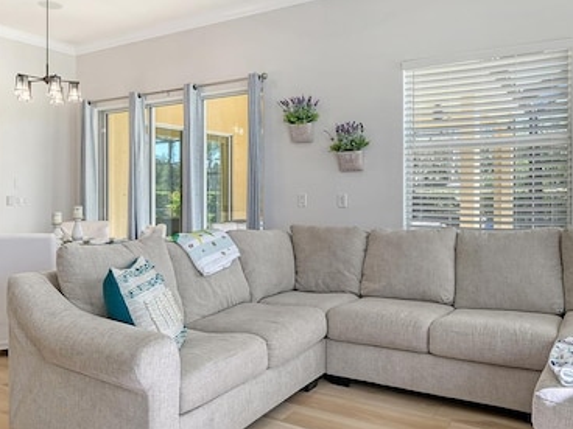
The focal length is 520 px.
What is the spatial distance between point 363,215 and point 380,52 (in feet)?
4.32

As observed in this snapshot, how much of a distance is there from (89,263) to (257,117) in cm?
247

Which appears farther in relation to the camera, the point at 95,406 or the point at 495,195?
the point at 495,195

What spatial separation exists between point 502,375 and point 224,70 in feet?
11.7

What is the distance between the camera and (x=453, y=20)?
377 cm

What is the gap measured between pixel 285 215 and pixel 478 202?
1.65m

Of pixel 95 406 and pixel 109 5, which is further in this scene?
pixel 109 5

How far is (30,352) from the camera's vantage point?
2.38 meters

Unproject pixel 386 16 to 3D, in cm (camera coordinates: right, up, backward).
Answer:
(80, 158, -403)

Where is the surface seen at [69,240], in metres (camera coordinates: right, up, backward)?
(-1.76, -0.20, -4.23)

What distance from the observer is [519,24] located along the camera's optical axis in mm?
3550

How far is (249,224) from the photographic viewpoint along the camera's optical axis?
473cm

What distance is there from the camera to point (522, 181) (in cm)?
365

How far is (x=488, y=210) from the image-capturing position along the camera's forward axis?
378 cm

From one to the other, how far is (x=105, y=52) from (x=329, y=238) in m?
3.77

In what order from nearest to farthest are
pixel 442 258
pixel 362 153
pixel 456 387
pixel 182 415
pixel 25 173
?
pixel 182 415 < pixel 456 387 < pixel 442 258 < pixel 362 153 < pixel 25 173

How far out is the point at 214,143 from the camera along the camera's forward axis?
5.22 metres

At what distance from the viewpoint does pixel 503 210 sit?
372cm

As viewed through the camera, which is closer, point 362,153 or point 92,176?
point 362,153

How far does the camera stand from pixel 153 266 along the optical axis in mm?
2750

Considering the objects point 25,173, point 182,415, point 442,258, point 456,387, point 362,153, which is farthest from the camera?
point 25,173

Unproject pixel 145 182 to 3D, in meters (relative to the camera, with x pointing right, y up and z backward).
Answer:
(-1.54, 0.35, -5.66)

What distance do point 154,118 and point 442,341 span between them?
13.3ft
